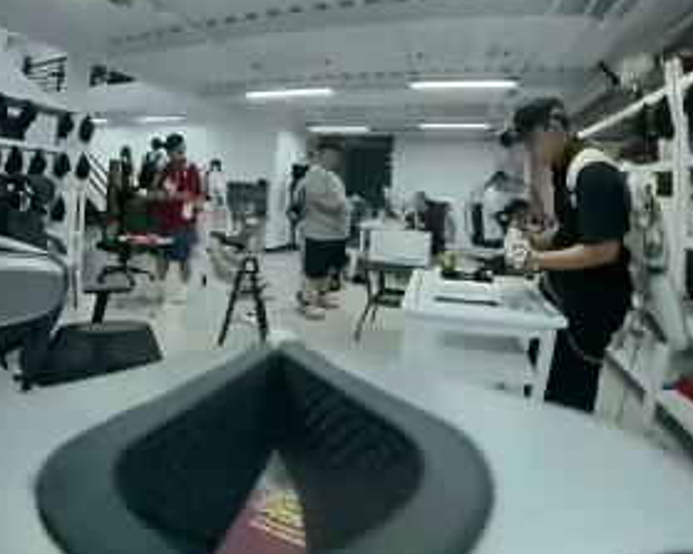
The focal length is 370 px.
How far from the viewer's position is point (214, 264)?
2.562m

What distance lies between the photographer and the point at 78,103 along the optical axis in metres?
3.281

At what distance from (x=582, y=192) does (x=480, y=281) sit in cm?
53.0

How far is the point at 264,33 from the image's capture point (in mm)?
2959

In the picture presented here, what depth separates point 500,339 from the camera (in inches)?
67.60

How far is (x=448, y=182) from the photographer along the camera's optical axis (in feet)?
16.638

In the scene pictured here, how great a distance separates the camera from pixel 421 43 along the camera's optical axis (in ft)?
11.647

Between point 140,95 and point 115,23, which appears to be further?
point 140,95

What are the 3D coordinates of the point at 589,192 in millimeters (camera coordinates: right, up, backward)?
(847, 242, -1200)

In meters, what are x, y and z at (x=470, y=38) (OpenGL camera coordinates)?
(1.402, 2.380, -3.359)

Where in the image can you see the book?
(259, 535)

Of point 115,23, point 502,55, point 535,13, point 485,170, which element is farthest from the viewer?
point 485,170

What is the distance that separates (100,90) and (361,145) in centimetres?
389.3

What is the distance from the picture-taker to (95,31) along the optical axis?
2.974m

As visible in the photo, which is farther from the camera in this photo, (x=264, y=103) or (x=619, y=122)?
(x=264, y=103)

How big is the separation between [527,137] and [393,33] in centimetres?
274.7

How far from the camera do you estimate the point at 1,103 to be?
6.672ft

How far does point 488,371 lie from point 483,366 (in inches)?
1.27
